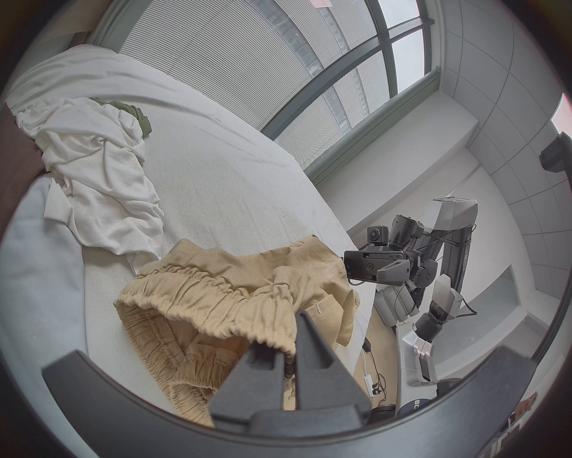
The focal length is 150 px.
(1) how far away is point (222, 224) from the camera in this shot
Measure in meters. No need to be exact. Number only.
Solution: 0.26
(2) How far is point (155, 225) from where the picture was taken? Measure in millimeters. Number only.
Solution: 147
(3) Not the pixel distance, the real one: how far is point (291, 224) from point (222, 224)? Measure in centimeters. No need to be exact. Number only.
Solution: 25
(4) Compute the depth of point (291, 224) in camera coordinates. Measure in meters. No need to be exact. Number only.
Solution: 0.47
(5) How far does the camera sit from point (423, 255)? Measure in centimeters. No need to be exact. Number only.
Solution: 25
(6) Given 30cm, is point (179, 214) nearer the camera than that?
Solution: yes
